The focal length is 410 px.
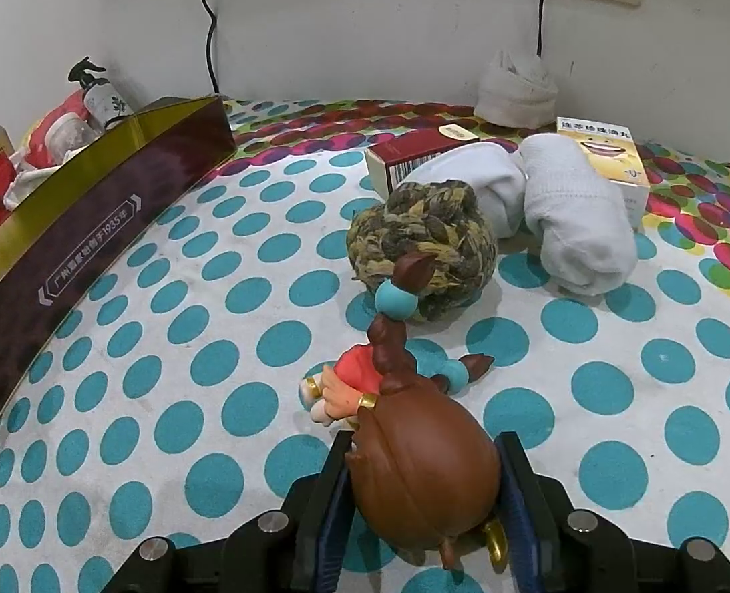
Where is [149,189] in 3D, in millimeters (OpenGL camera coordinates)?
(-162, 81, -270)

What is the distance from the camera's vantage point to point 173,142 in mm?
278

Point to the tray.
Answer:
(73,266)

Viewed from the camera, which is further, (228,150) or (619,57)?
(228,150)

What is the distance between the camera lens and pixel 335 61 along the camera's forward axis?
376mm

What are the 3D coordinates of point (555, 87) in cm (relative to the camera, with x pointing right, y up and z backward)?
(13.8, 16.6, -26.3)

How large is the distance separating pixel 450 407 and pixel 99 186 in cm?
26.2

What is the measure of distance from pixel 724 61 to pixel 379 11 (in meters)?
0.301

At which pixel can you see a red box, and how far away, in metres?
(407, 155), 0.216 metres

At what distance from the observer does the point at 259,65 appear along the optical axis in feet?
1.384

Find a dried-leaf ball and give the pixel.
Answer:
[421,249]

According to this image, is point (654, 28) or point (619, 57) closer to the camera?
point (654, 28)

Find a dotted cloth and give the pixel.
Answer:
(660,365)

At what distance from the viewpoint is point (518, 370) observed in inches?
5.51

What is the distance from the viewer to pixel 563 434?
11.9 cm

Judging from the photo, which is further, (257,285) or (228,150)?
(228,150)

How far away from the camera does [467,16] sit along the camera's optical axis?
0.934ft

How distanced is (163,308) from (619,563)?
8.72 inches

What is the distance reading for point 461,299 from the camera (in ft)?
0.467

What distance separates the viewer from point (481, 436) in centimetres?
9.0

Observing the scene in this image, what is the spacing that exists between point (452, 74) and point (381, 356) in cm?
32.1
